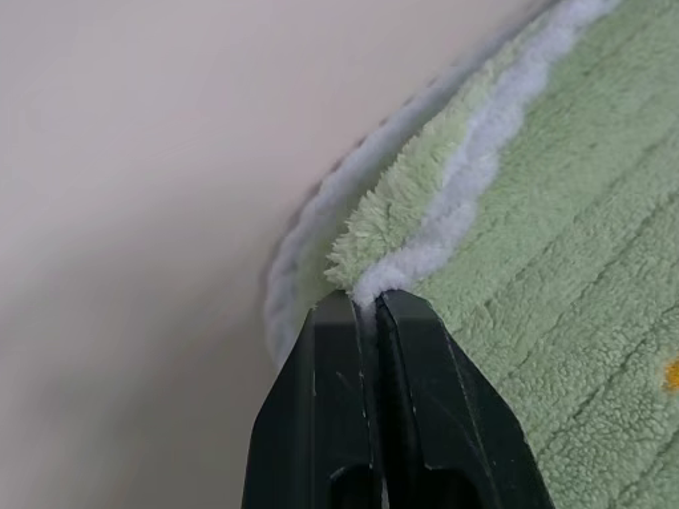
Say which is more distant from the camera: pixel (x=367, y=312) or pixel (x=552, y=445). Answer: Pixel (x=552, y=445)
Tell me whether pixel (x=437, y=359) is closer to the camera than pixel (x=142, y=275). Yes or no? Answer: Yes
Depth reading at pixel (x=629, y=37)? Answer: About 133 mm
